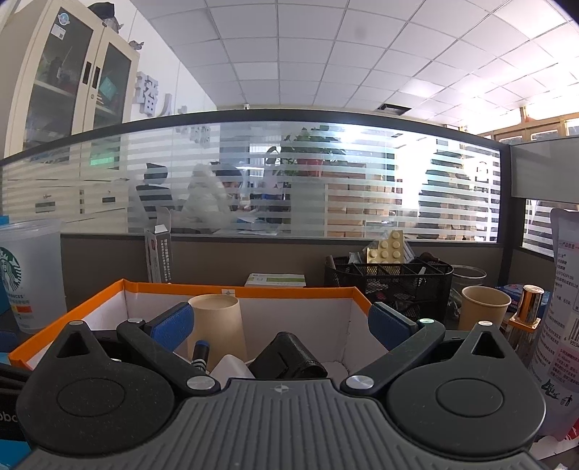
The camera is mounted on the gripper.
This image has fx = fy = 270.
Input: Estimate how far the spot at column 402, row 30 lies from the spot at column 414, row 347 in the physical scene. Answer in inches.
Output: 116.4 in.
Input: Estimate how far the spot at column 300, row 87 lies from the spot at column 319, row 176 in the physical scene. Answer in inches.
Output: 156.4 in.
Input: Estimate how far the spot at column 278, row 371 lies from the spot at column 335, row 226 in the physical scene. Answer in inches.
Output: 11.9 in.
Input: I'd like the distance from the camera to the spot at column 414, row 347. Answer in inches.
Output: 2.7 in.
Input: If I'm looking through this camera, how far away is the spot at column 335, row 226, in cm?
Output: 44.9 cm.
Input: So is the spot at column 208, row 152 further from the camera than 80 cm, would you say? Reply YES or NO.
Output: NO.
